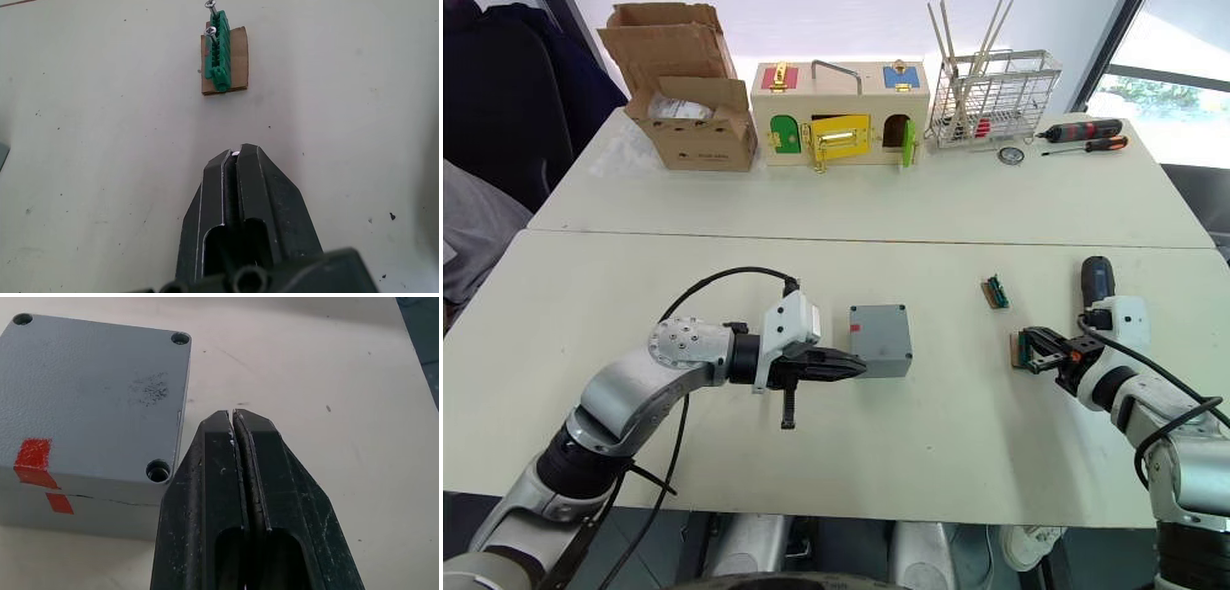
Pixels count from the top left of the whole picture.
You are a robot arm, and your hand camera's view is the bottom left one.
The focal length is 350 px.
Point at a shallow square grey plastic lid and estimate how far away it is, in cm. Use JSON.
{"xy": [83, 389], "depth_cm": 12.5}
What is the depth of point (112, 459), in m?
0.108
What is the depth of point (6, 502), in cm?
12.2
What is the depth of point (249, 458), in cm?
7.2
